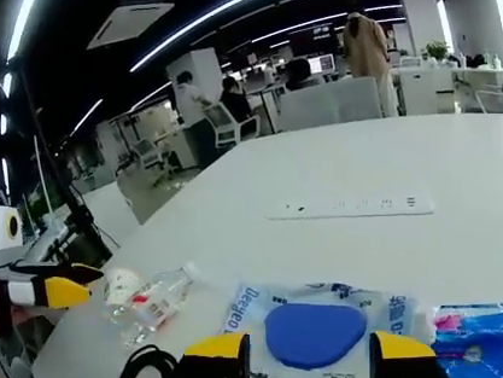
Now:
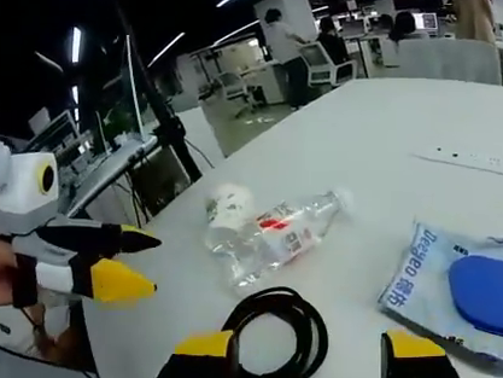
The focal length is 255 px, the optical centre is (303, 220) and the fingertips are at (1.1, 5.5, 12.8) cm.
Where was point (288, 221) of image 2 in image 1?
[148, 296]
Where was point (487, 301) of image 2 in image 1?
[297, 341]
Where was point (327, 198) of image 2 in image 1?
[181, 273]
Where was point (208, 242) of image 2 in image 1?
[105, 315]
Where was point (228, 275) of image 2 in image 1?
[120, 339]
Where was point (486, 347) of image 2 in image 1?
out of view
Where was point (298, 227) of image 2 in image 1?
[157, 299]
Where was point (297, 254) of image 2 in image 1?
[164, 318]
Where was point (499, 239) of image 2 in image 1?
[316, 284]
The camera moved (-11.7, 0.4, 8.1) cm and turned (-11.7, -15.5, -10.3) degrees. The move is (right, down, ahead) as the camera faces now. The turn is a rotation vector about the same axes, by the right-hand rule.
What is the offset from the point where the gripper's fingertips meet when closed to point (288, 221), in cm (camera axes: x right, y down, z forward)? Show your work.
Match in image 1: (148, 296)
Lens distortion: too large to triangulate
Depth by eye: about 27.0 cm
Right of the camera = (x - centre x) * depth / focal length = (288 - 303) * 27.0 / 255 = -1.6 cm
Down from the camera = (y - centre y) * depth / focal length = (221 - 220) * 27.0 / 255 = 0.1 cm
From the fingertips = (right, down, depth) - fingertips = (-1.6, 0.1, 27.0) - (1.1, 5.5, 12.8) = (-2.7, -5.4, 14.2) cm
Is that point where the fingertips would close? no
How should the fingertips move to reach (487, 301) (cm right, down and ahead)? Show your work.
Match in image 1: (297, 341)
Lens distortion: too large to triangulate
Depth by eye: about 16.7 cm
Right of the camera: about 15.7 cm
Down from the camera: about 6.9 cm
From the fingertips = (right, down, depth) - fingertips = (15.7, 6.9, 16.7) - (1.1, 5.5, 12.8) = (14.6, 1.4, 3.9) cm
Is that point where the fingertips would close? no
